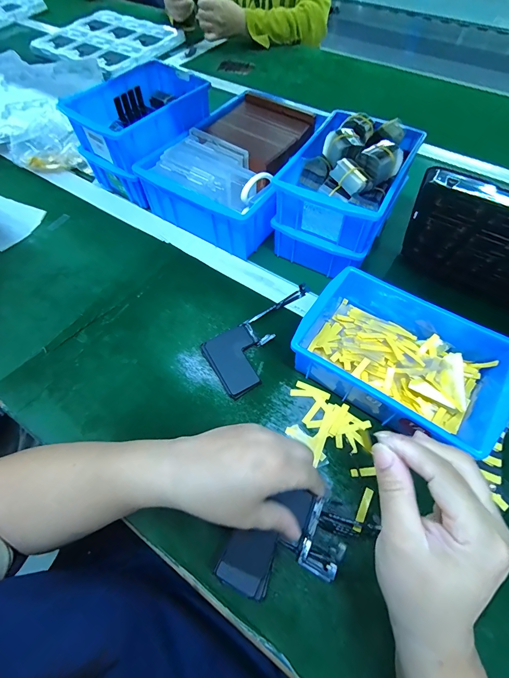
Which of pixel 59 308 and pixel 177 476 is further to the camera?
pixel 59 308

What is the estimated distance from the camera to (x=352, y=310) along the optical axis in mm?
395

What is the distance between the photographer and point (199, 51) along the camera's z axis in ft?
2.88

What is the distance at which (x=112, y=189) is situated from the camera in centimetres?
56.0

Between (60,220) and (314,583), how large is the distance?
0.61 metres

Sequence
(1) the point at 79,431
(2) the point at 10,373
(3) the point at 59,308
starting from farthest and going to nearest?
(3) the point at 59,308
(2) the point at 10,373
(1) the point at 79,431

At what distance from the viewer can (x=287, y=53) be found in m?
0.87

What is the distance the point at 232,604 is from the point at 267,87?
3.289 ft

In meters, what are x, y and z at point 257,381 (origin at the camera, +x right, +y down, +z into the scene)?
(0.004, 0.049, 0.354)

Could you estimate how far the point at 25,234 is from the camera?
0.50m

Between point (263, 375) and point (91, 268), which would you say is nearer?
point (263, 375)

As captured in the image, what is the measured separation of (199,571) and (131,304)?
12.46 inches

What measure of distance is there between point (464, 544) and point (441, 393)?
0.19 m

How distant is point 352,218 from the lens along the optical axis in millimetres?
354

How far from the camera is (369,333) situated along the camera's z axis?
368mm

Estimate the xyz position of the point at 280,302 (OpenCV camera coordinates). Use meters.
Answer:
(0.034, -0.047, 0.411)

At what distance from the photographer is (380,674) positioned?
0.25 meters

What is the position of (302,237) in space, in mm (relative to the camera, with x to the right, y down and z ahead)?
(64, -134, 415)

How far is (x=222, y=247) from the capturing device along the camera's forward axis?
47.8cm

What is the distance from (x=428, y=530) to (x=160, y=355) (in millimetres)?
313

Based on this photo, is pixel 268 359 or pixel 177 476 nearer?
pixel 177 476

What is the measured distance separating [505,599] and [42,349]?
53.6cm

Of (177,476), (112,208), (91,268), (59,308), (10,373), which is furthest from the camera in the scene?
(112,208)
